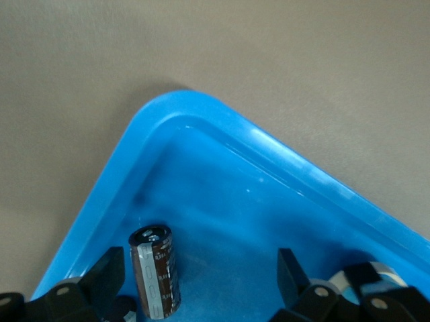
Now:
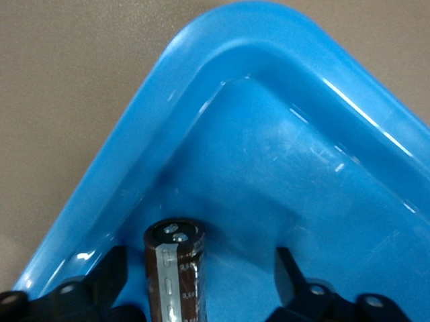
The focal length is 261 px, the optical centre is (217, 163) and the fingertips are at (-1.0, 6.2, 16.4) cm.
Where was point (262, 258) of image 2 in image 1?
[216, 248]
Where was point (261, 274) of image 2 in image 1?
[217, 261]
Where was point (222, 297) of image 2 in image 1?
[191, 280]
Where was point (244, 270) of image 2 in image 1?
[205, 258]
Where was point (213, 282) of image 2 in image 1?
[183, 269]
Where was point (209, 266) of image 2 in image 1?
[179, 258]
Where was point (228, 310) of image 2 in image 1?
[197, 289]
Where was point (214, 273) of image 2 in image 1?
[184, 262]
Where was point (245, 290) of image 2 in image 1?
[208, 273]
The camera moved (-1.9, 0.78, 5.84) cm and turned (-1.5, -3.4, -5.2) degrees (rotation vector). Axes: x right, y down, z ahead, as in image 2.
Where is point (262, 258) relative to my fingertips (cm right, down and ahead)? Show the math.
In image 1: (216, 248)
Lens distortion: small
Without the rotation = (216, 248) rotated by (1.5, 3.4, 5.2) degrees = (224, 241)
Disparity in x = 224 - 262 = -38 px
Pixels from centre = 224 - 217 = 7 px
Depth = (focal length * move right - pixels from centre * move ahead) / disparity = (261 * (-1.9) - 7 * 5.84) / (-38) = (-495.9 - 40.88) / (-38) = -536.78 / (-38) = 14.1 cm
Right of the camera = (x - centre x) * depth / focal length = (262 - 217) * 14.1 / 261 = 2.4 cm
Down from the camera = (y - centre y) * depth / focal length = (258 - 163) * 14.1 / 261 = 5.1 cm
From the fingertips = (right, down, depth) - fingertips = (2.4, 5.1, 14.1) - (-1.0, 6.2, 16.4) = (3.4, -1.1, -2.3) cm
Between the fingers? maybe
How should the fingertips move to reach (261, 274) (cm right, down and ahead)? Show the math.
In image 1: (217, 261)
Lens distortion: small
Without the rotation = (217, 261) rotated by (1.5, 3.4, 5.2) degrees = (224, 254)
Disparity in x = 224 - 261 = -37 px
Pixels from centre = 224 - 217 = 7 px
Depth = (focal length * move right - pixels from centre * move ahead) / disparity = (261 * (-1.9) - 7 * 5.84) / (-37) = (-495.9 - 40.88) / (-37) = -536.78 / (-37) = 14.5 cm
Right of the camera = (x - centre x) * depth / focal length = (261 - 217) * 14.5 / 261 = 2.4 cm
Down from the camera = (y - centre y) * depth / focal length = (274 - 163) * 14.5 / 261 = 6.2 cm
From the fingertips = (right, down, depth) - fingertips = (2.4, 6.2, 14.5) - (-1.0, 6.2, 16.4) = (3.4, 0.0, -1.9) cm
Between the fingers? maybe
